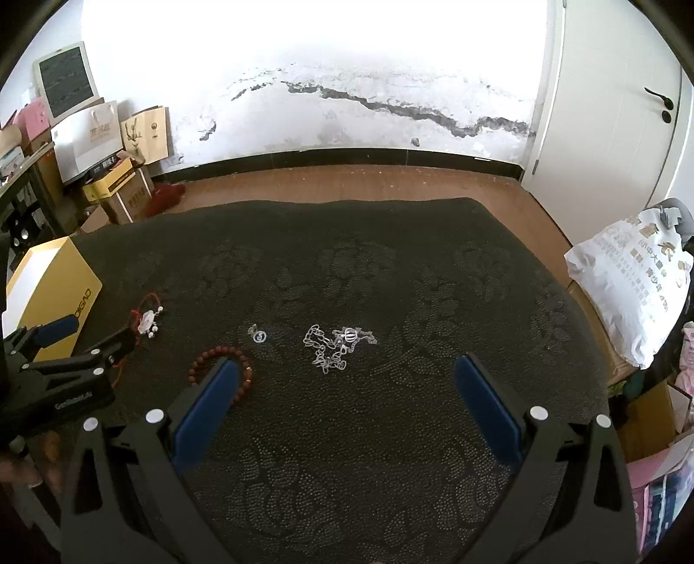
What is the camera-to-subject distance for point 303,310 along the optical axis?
0.265 metres

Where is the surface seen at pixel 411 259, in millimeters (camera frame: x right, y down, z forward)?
(74, -30, 312)

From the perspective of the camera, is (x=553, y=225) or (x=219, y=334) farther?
(x=553, y=225)

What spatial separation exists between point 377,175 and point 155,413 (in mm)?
1458

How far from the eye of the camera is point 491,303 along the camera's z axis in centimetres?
26.8

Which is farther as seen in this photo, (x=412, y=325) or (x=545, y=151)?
(x=545, y=151)

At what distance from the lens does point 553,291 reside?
27.8 cm

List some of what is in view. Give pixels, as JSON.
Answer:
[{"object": "tangled silver chain", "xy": [336, 344]}]

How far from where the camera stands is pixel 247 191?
1.288m

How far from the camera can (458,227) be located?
356 millimetres

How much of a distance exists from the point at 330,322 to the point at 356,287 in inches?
1.97

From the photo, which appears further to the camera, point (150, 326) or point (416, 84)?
point (416, 84)

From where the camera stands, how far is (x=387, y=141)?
1.340 meters

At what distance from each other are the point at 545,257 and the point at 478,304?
40.99 inches

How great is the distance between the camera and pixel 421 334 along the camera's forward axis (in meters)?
0.246

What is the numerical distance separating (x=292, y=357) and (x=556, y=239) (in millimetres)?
1422

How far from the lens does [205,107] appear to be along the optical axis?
3.583 ft

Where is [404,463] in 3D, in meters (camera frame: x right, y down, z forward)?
(0.043, 0.139, 0.169)
